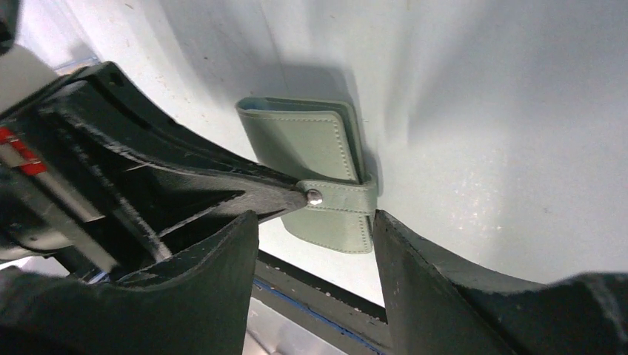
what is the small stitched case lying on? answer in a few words a pale, whitish surface
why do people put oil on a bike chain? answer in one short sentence it cuts down friction and helps keep the chain from rusting.
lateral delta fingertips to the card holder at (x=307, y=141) left 0.004 m
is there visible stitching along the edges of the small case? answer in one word yes
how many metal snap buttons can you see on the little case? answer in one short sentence there is one metal snap button.
